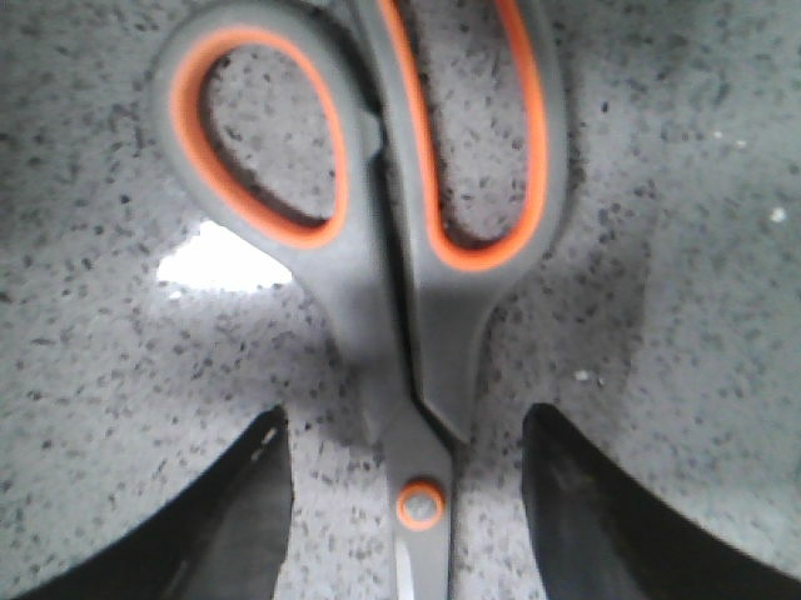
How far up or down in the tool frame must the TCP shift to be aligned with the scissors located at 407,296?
24 millimetres up

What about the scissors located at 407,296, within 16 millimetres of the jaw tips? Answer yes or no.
No

